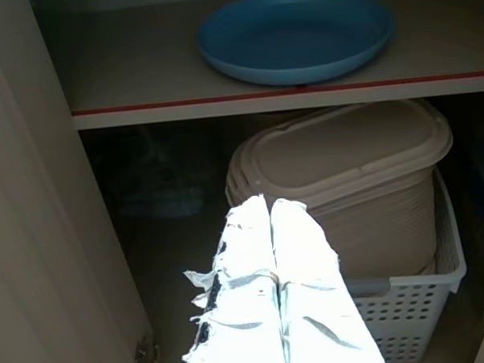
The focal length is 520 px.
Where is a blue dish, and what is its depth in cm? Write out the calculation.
Pixel: (286, 37)
Edges: (199, 44), (394, 27)
Apparent size = √((394 - 199)² + (44 - 27)²) = 196 px
Physical size ≈ 19.7 cm
Depth = focal length × physical size / apparent size = 520 × 19.7 / 196 = 52.3 cm
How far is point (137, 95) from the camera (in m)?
0.520
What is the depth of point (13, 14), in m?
0.391
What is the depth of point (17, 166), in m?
0.384
